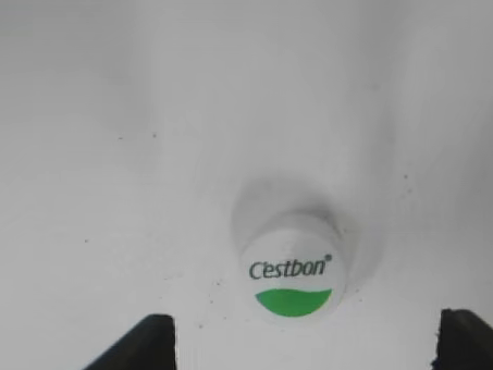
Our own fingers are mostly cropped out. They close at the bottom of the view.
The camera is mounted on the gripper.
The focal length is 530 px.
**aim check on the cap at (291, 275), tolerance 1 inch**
yes

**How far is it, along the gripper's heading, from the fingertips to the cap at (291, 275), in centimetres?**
1.6 centimetres

